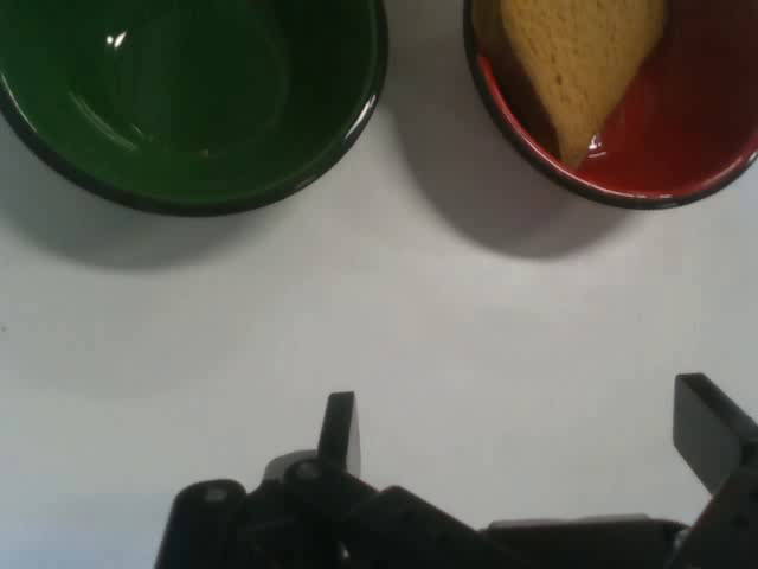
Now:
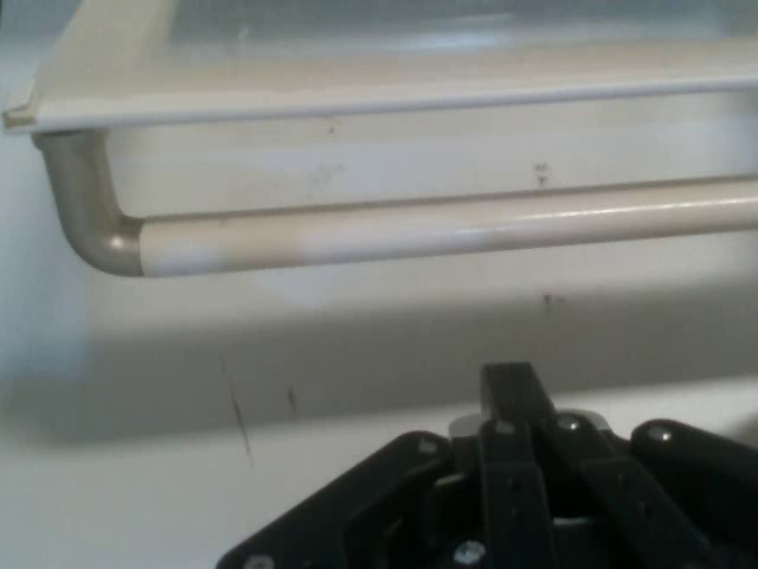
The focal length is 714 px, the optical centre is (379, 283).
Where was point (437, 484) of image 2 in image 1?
moved
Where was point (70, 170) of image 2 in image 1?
out of view
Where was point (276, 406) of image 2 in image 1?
out of view
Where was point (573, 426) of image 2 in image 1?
on the gripper
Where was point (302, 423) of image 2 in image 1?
out of view
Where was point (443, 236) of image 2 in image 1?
out of view
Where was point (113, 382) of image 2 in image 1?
out of view
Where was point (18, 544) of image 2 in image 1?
out of view
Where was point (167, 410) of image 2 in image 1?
out of view
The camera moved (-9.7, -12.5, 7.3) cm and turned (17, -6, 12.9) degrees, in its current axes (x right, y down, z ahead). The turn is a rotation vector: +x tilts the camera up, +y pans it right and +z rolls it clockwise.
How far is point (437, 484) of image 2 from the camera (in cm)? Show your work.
Same point in image 1: it moved, so can't triangulate
Estimated depth ≈ 12.7 cm
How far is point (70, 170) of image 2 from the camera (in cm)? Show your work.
Same point in image 1: out of view, so can't triangulate
Estimated depth ≈ 20.6 cm
